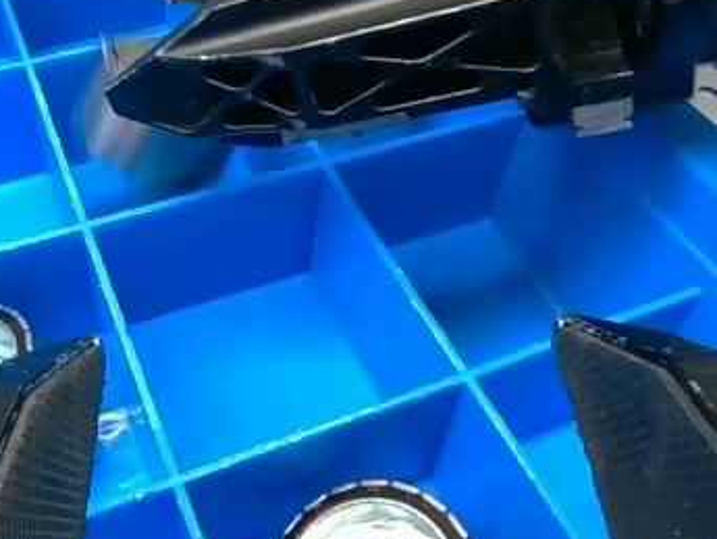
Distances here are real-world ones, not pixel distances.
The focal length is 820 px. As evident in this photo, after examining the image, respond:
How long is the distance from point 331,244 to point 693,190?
75mm

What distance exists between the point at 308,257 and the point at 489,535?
3.06 inches

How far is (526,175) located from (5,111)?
0.431 feet

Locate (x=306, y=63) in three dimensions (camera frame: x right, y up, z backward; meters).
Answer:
(-0.009, 0.034, -0.133)

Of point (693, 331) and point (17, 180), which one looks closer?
point (693, 331)

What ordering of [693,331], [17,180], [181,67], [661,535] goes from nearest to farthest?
[661,535], [181,67], [693,331], [17,180]

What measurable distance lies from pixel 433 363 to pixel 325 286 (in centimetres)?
4.7

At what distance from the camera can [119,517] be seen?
0.133 metres

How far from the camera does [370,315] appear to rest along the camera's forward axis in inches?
7.17

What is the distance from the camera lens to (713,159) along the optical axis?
0.534 ft

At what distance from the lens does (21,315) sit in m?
0.166

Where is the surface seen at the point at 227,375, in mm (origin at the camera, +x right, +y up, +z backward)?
(-31, -25, -190)

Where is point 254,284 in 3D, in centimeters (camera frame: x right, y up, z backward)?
(-2.6, -0.4, -20.3)

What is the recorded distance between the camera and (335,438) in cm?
14.9

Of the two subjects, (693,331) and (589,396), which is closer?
(589,396)

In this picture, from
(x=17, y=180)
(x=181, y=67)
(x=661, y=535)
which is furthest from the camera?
(x=17, y=180)

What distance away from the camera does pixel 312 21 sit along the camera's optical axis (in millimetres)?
132

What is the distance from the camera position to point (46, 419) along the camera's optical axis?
8.1cm

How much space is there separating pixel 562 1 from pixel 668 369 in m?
0.067

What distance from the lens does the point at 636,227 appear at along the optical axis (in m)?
0.179

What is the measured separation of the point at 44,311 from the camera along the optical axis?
17.2 cm

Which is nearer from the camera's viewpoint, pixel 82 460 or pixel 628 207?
pixel 82 460
